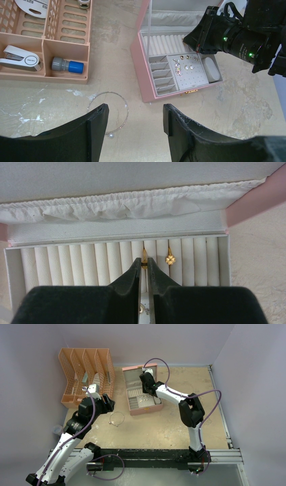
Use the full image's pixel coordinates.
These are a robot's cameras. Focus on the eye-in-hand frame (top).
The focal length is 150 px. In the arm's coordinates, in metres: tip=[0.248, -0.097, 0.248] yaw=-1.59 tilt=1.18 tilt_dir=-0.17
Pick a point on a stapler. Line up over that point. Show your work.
Stapler: at (18, 59)
Where the gripper would land: (108, 120)
Offset right in the image ≈ -0.189 m
Offset up in the image ≈ 0.107 m
Image right, in the arm's axes = (cos(yaw), sin(yaw)) = (cos(-1.59), sin(-1.59)) = (-0.019, -1.000)
Image up, in the arm's axes = (-sin(yaw), cos(yaw)) = (1.000, -0.019)
Move = offset right × image right + offset up × image up = -0.189 × (-0.019, -1.000) + 0.107 × (1.000, -0.019) = (0.111, 0.187) m
New position = tip + move = (0.248, -0.097) + (0.111, 0.187) = (0.359, 0.090) m
Length of the move = √(0.111² + 0.187²) = 0.217 m
Lined up already (within 0.02 m)? 0.217 ≥ 0.02, so no
